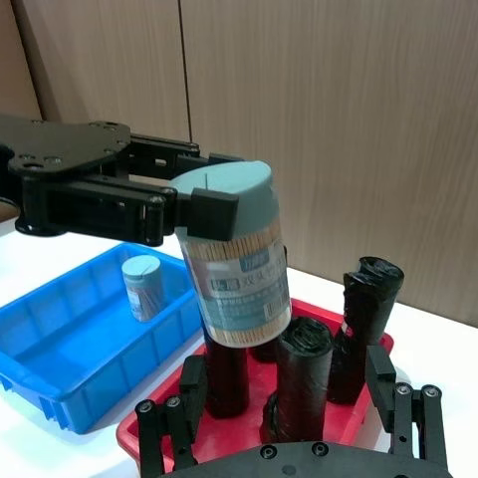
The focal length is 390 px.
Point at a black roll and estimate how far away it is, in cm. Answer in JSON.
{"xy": [295, 408], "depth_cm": 31.2}
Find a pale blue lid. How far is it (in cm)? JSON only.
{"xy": [244, 178], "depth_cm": 17.0}
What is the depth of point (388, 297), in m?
0.374
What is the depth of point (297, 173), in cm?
60.5
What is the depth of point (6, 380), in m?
0.429
